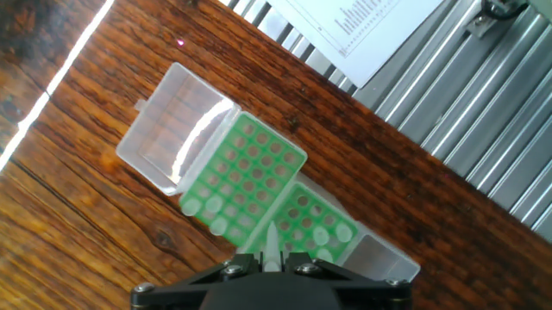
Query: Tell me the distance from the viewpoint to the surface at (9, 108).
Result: About 54.7 cm.
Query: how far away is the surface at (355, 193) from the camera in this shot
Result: About 54.8 cm.
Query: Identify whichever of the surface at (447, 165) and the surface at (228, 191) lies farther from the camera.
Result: The surface at (447, 165).
